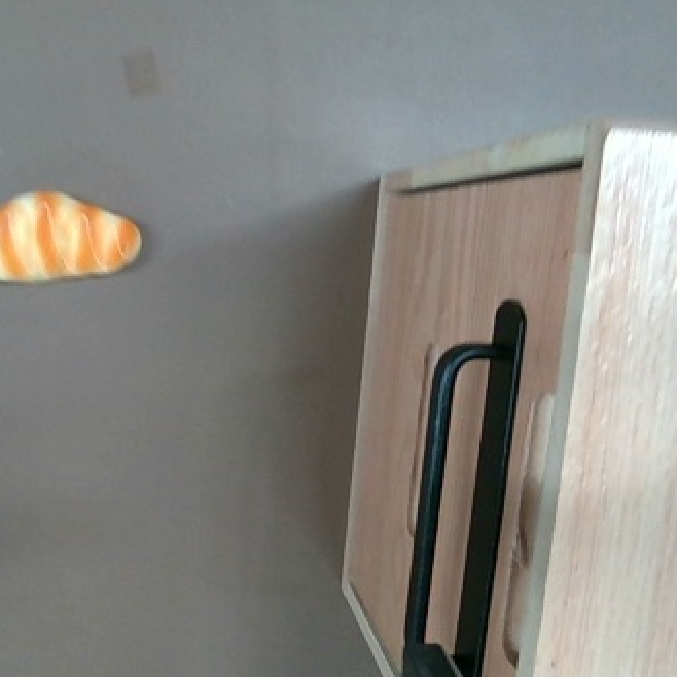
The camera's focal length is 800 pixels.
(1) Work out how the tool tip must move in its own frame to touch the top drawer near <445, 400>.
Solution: Right 11.7 cm, up 0.3 cm and forward 21.0 cm.
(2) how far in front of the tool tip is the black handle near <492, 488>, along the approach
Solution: About 21.1 cm.
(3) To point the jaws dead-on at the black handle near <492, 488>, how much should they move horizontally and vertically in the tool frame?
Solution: Right 14.2 cm and down 4.1 cm.
